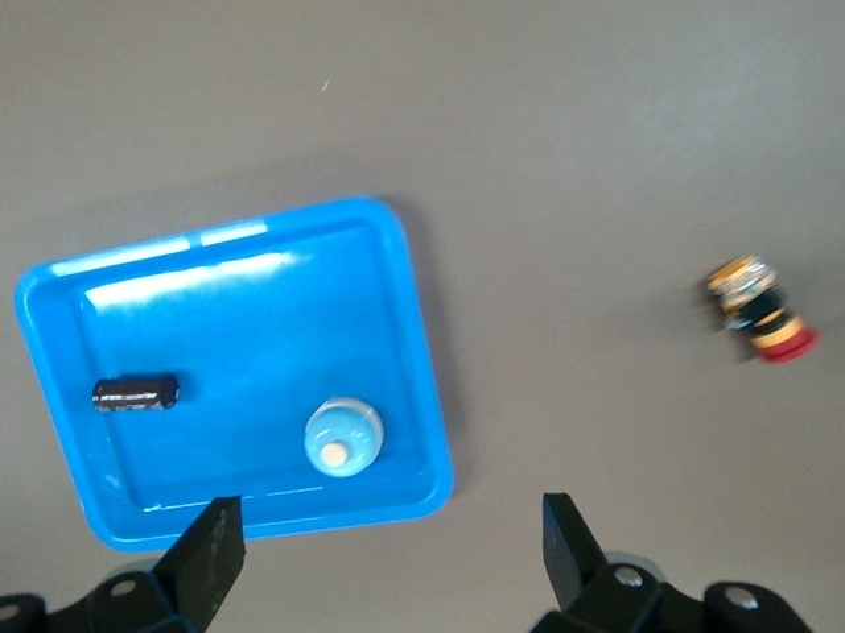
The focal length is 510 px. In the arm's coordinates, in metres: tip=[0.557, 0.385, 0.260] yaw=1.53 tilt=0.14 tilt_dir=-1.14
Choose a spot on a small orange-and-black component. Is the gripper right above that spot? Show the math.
Small orange-and-black component: pixel (743, 286)
Going straight down, the gripper lands at: (450, 333)
Error right in the image ~ 0.212 m
Error up in the image ~ 0.043 m
Image right, in the arm's axes = (cos(yaw), sin(yaw)) = (cos(1.53), sin(1.53)) = (0.041, 0.999)
Image up, in the arm's axes = (-sin(yaw), cos(yaw)) = (-0.999, 0.041)
Move = error right * image right + error up * image up = 0.212 * (0.041, 0.999) + 0.043 * (-0.999, 0.041) = (-0.034, 0.214) m
New position = tip + move = (0.557, 0.385) + (-0.034, 0.214) = (0.523, 0.599) m
Distance to move = sqrt((-0.034)**2 + 0.214**2) = 0.217 m
Lined up (within 0.02 m)? 0.217 >= 0.02, so no
